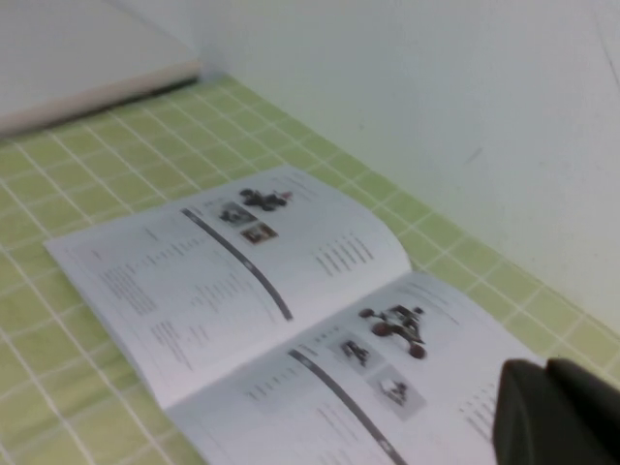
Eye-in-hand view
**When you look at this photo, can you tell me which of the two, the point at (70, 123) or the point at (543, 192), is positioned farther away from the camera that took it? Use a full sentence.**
Between the point at (70, 123) and the point at (543, 192), the greater distance from the camera belongs to the point at (70, 123).

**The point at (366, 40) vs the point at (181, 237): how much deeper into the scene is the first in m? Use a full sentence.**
The front-to-back separation from the point at (181, 237) back to the point at (366, 40) is 0.081 metres.

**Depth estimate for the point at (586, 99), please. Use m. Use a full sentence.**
The depth of the point at (586, 99) is 0.479 metres.

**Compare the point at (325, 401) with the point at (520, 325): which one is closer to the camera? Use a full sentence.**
Comparing how far the point at (325, 401) and the point at (520, 325) are from the camera, the nearer is the point at (325, 401).

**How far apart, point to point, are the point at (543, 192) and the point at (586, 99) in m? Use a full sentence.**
The direct distance between the point at (543, 192) and the point at (586, 99) works out to 0.096 metres.

